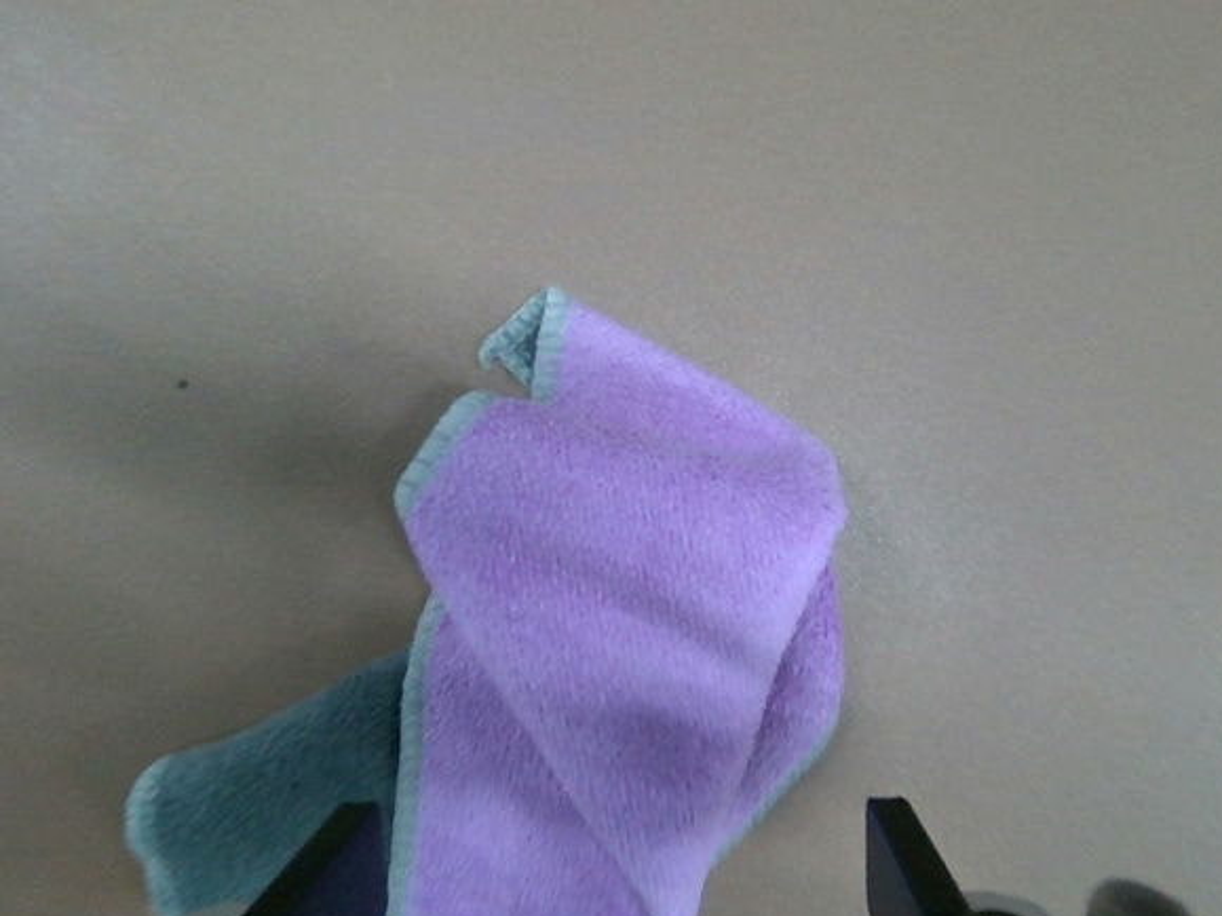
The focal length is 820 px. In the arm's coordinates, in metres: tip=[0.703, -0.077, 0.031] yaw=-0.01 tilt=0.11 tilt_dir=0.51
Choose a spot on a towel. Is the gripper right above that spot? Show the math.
Towel: at (621, 684)
Where the gripper would land: (626, 801)
Error right in the image ≈ 0.000 m
Error up in the image ≈ 0.024 m
Image right, in the arm's axes = (cos(yaw), sin(yaw)) = (cos(-0.01), sin(-0.01)) = (1.000, -0.010)
Image up, in the arm's axes = (-sin(yaw), cos(yaw)) = (0.010, 1.000)
Move = error right · image right + error up · image up = 0.000 · (1.000, -0.010) + 0.024 · (0.010, 1.000) = (0.000, 0.024) m
Goal = tip + move = (0.703, -0.077) + (0.000, 0.024) = (0.703, -0.053) m
Distance to move = √(0.000² + 0.024²) = 0.024 m
Lined up (within 0.02 m)? 0.024 ≥ 0.02, so no
